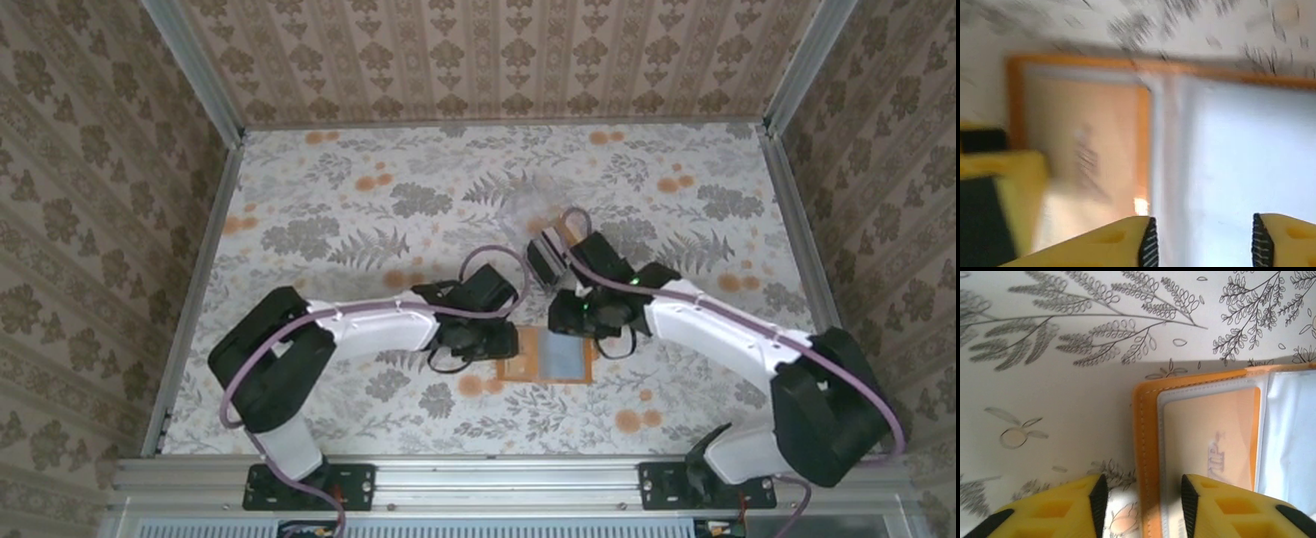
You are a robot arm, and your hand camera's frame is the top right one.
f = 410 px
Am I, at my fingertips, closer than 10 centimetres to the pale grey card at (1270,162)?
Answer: Yep
